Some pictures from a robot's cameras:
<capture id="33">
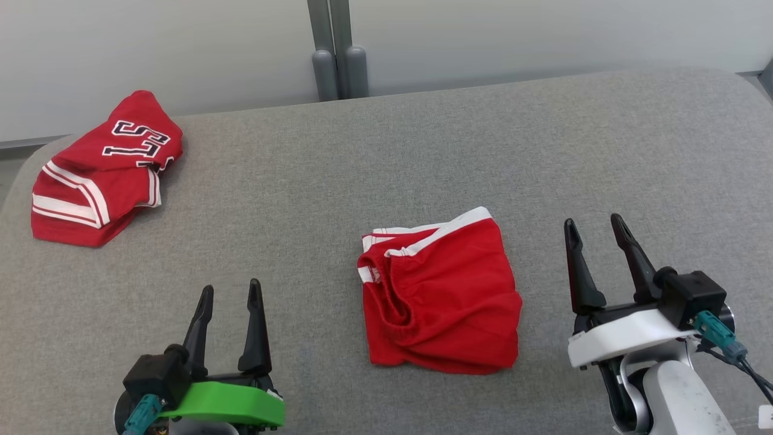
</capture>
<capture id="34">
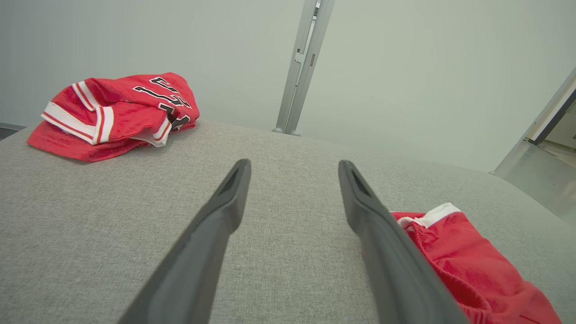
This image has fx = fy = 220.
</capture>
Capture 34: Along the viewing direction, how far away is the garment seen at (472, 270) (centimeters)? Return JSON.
{"value_cm": 19.6}

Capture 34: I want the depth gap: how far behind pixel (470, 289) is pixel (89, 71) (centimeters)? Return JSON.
{"value_cm": 47.7}

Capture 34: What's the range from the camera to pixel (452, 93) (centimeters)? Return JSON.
{"value_cm": 74.8}

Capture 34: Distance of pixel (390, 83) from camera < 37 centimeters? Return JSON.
{"value": false}

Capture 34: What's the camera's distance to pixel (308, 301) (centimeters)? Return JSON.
{"value_cm": 18.4}

